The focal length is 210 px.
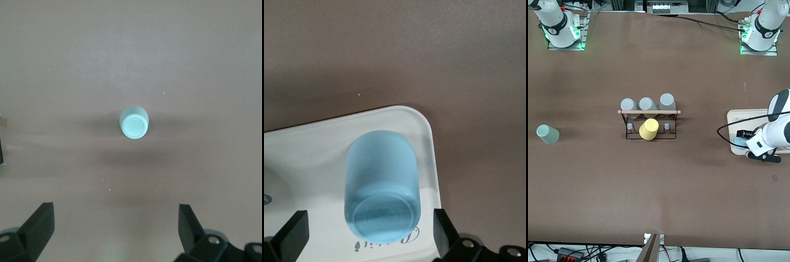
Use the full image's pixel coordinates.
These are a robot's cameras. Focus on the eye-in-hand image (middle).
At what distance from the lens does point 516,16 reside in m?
0.194

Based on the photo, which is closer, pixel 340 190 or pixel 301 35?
pixel 301 35

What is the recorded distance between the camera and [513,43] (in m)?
0.202

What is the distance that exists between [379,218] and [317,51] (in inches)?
5.93

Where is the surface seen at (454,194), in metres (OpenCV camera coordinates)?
(0.071, 0.075, 0.254)

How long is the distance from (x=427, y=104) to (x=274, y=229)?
233mm

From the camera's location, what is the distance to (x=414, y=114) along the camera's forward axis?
0.697 ft

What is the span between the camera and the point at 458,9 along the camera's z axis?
18.7 cm

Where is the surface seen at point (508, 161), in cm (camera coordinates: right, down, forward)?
(12.9, 3.5, 24.6)

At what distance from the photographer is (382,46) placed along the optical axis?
0.627 ft

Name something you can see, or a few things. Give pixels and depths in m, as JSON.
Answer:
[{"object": "light blue cup", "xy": [382, 186], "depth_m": 0.141}]

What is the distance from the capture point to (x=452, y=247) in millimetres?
103

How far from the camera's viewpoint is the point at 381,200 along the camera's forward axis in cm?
14.0

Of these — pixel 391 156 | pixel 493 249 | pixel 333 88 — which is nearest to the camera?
pixel 391 156

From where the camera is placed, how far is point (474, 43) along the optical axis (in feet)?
0.650

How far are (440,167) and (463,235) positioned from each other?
10.7 cm

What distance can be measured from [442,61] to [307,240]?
18.7 cm

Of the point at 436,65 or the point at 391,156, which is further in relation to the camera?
the point at 436,65
